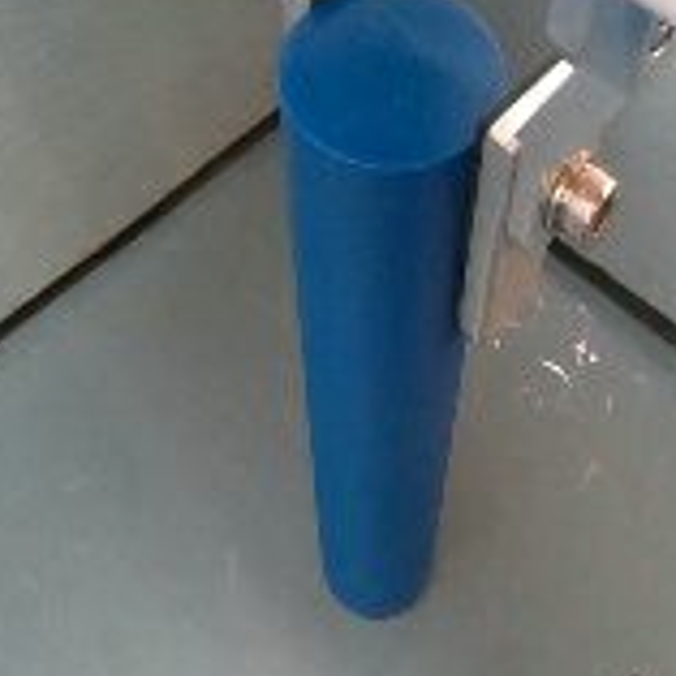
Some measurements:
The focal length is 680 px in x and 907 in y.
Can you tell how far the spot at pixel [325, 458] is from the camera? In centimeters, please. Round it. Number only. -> 18
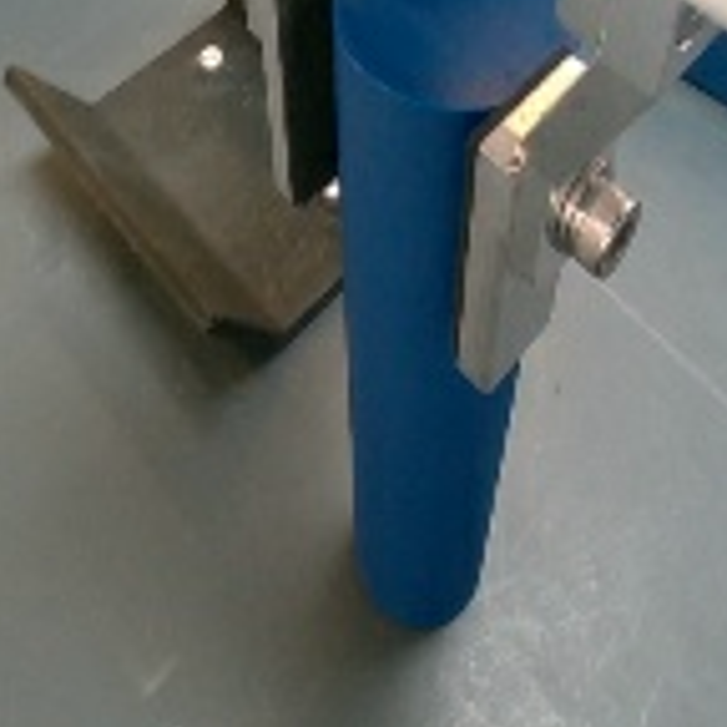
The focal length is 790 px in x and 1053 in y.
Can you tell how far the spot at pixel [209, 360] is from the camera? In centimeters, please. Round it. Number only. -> 28
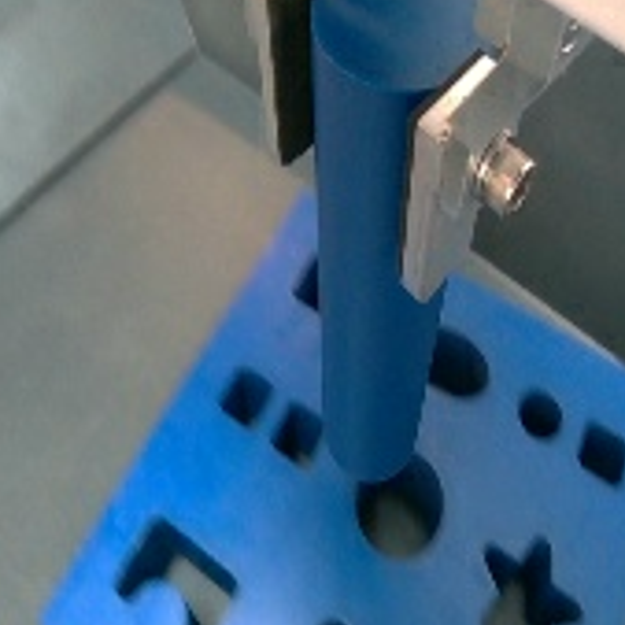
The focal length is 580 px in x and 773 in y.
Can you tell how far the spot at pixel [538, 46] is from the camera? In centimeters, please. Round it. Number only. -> 10
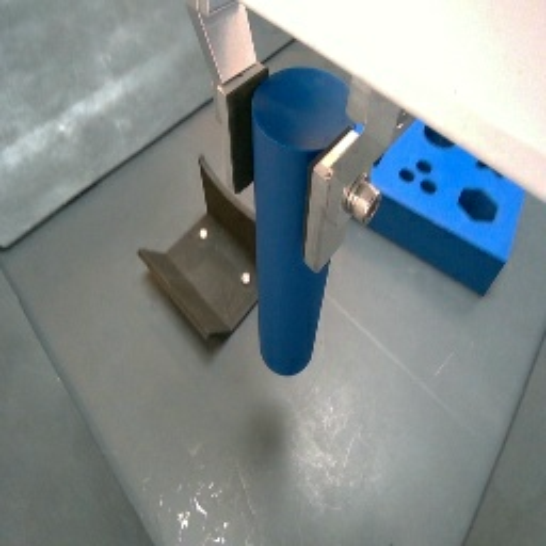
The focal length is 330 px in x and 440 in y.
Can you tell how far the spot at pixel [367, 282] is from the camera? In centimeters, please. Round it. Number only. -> 39
